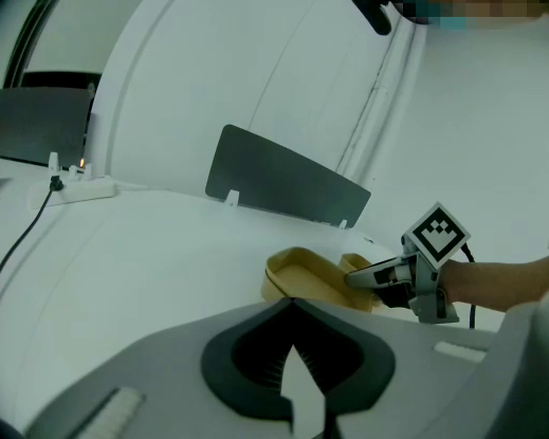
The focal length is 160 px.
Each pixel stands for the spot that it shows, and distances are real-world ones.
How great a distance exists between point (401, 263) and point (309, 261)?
16.1 cm

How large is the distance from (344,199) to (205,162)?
63.4cm

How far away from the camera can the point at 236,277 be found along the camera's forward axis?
10.55 inches

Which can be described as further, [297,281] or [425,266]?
[297,281]

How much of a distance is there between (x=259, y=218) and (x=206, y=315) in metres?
0.39

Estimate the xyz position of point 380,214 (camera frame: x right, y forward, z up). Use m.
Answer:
(0.654, 0.867, 0.034)

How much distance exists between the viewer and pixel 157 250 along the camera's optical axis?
0.816 ft

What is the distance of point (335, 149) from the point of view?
743 mm

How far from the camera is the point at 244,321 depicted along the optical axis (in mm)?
73

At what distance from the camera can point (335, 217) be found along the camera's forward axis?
0.78 meters

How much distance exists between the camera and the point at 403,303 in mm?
198

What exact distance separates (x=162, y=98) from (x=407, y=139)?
1.23m

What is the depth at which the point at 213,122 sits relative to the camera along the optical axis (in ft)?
1.64

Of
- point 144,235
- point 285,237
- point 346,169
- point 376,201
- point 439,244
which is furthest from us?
point 376,201

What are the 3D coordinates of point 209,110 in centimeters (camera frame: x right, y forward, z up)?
(-22.9, 47.7, 37.4)

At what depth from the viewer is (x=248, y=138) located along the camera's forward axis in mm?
465

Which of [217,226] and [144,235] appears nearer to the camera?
[144,235]

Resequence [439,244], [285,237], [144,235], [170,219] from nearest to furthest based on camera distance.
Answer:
[439,244], [144,235], [170,219], [285,237]

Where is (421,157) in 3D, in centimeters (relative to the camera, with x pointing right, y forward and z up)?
(84.2, 66.9, 36.9)

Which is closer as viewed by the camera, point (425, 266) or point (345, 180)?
point (425, 266)

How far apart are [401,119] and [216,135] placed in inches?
42.04

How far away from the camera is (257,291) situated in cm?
25.7

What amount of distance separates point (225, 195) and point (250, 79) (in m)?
0.43
